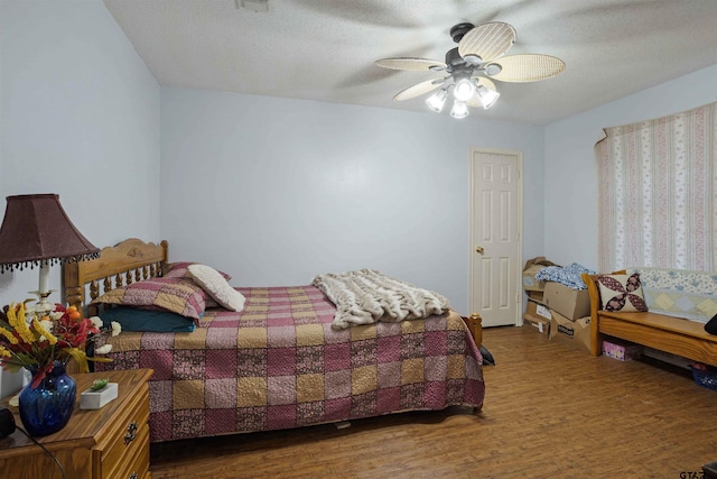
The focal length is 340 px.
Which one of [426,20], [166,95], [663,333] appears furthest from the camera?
[166,95]

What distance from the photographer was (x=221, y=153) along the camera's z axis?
3432 millimetres

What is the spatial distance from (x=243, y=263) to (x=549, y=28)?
3.24 meters

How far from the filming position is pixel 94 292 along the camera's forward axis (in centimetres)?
192

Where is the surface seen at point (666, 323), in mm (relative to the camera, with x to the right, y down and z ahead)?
(2552, 697, 2807)

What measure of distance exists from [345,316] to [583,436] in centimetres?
159

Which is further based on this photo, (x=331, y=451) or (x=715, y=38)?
(x=715, y=38)

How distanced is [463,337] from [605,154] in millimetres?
3016

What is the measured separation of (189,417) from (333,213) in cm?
241

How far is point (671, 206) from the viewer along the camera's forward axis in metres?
3.17

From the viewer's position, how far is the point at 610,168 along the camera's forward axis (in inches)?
146

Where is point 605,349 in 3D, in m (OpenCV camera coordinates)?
(2.46, 1.09, 3.36)

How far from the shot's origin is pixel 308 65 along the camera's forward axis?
2.85 meters

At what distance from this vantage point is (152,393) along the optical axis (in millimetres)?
1783

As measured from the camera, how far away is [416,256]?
13.4ft

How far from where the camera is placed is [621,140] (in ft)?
11.8

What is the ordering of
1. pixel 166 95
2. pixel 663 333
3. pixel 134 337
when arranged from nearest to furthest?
pixel 134 337, pixel 663 333, pixel 166 95

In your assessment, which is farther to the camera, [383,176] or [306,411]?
[383,176]

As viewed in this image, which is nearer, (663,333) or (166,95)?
(663,333)

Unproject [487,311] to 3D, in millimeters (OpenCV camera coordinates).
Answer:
(1652, 915, 4316)

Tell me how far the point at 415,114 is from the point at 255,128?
72.6 inches

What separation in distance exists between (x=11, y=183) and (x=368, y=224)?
2.97 meters

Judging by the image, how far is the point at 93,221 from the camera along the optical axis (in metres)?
1.97
